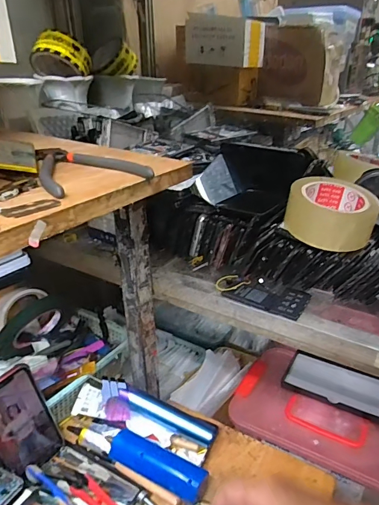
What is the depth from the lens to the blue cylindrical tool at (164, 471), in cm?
49.9
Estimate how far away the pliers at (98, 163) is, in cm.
38.1
